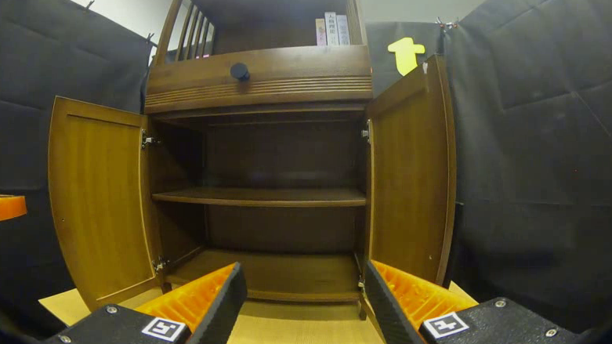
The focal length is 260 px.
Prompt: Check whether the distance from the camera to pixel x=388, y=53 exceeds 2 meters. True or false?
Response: false

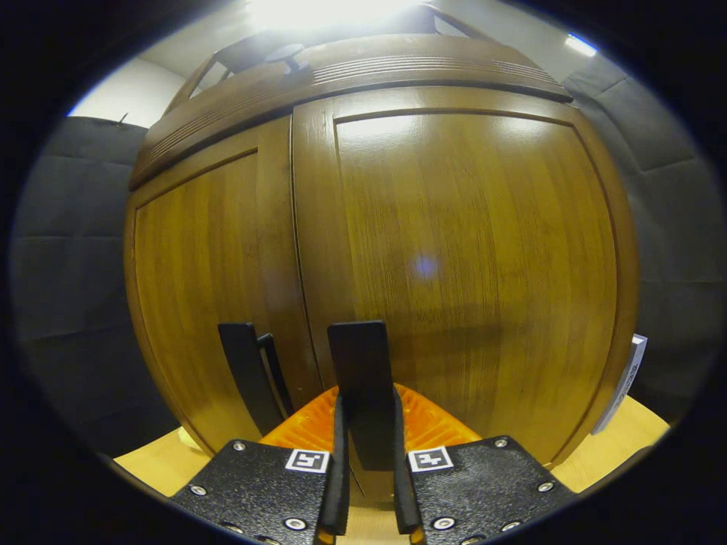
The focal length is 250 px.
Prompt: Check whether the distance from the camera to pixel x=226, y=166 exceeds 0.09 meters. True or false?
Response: true

